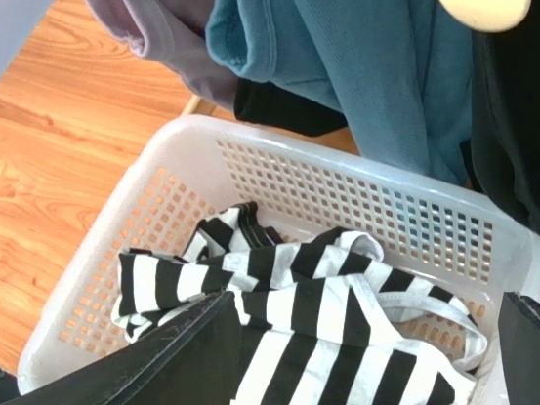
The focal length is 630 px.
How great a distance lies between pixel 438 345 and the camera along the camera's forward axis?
0.487 metres

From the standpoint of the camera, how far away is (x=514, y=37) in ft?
0.701

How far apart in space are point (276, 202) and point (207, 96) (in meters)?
0.145

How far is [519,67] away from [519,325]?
0.459ft

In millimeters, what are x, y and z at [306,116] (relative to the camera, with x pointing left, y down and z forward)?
(-28, -61, 454)

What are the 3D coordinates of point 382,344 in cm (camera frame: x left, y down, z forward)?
(-8.2, 10.3, 44.4)

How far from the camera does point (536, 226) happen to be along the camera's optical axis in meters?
0.358

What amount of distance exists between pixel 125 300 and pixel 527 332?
1.351ft

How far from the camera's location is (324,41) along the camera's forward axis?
1.093 ft

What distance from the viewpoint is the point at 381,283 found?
50.4 cm

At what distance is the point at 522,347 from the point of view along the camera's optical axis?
11.9cm

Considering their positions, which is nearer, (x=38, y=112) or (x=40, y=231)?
(x=40, y=231)

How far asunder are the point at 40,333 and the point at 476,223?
34.3 cm

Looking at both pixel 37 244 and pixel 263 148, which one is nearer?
pixel 263 148

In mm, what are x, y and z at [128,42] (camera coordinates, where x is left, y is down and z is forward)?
(77, -89, 376)

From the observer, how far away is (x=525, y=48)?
0.730 ft

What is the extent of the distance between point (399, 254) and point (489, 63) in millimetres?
318

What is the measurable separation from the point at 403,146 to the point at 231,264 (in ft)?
0.503

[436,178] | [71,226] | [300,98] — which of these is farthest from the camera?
[71,226]

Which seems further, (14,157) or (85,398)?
(14,157)

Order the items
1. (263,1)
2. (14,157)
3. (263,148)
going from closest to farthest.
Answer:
1. (263,1)
2. (263,148)
3. (14,157)

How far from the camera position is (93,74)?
0.790 metres

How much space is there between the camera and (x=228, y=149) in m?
0.553
